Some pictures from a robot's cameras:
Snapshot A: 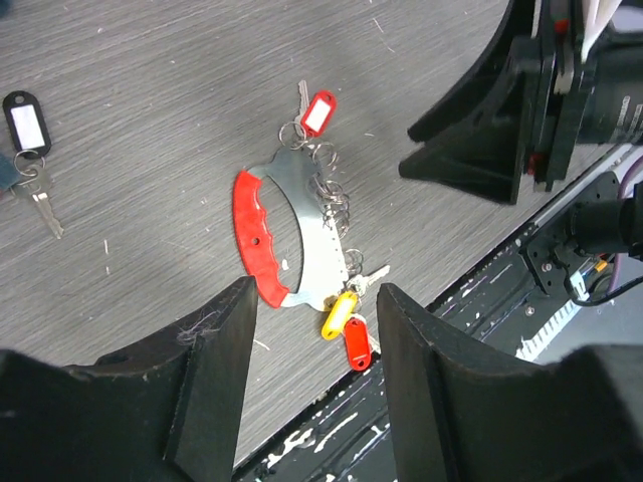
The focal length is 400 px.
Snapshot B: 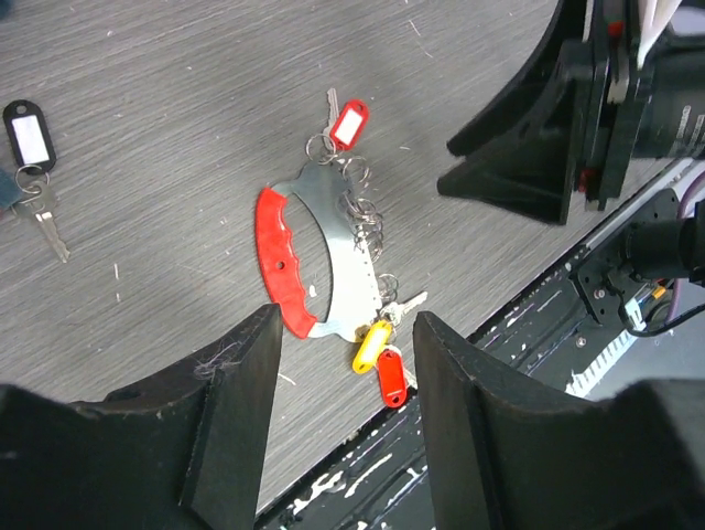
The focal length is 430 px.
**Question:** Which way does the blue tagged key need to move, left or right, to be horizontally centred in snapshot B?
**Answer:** Right

